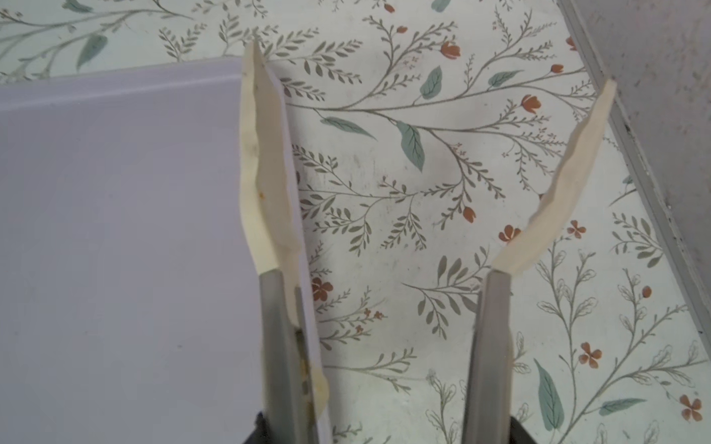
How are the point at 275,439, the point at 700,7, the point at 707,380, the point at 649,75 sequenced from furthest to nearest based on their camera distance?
the point at 649,75 → the point at 700,7 → the point at 707,380 → the point at 275,439

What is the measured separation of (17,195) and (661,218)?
46.8 centimetres

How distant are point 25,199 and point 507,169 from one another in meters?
0.309

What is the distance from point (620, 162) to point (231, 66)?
0.944 ft

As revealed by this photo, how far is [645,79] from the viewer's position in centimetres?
28.0

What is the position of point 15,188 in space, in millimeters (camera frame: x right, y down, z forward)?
(-208, -18, 235)

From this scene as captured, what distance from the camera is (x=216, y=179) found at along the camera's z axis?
23.2 cm

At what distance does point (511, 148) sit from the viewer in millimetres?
236

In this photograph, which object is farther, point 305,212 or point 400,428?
point 305,212

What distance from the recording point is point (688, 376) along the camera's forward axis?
6.94 inches

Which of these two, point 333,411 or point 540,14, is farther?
point 540,14

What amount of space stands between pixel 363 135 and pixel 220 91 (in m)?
0.105

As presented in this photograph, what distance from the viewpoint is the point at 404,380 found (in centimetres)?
18.5

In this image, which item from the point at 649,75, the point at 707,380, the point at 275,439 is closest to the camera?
the point at 275,439

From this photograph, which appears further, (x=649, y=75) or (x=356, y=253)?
(x=649, y=75)

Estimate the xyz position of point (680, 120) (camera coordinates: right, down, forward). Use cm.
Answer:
(26.3, -7.7, 25.1)

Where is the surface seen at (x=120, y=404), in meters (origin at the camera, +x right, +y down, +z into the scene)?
(-0.122, 0.090, 0.186)

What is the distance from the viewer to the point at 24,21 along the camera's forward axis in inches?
11.40

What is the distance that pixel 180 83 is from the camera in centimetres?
25.9

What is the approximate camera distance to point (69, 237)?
221 millimetres

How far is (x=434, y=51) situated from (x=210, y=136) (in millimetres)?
178

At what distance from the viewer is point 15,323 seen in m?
0.204

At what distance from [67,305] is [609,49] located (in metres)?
0.470
